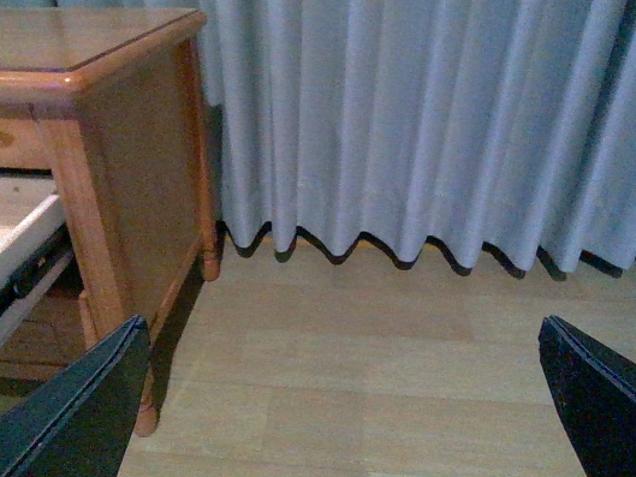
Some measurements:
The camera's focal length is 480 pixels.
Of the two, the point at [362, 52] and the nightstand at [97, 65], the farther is the point at [362, 52].
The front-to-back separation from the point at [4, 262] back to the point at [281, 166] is 54.3 cm.
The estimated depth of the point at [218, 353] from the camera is 81.5 cm.
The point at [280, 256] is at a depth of 105.5 cm.
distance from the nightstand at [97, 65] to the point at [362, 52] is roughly 49.3 cm
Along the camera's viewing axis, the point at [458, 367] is 80.2 cm out.
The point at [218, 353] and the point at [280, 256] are 30.0 cm apart.
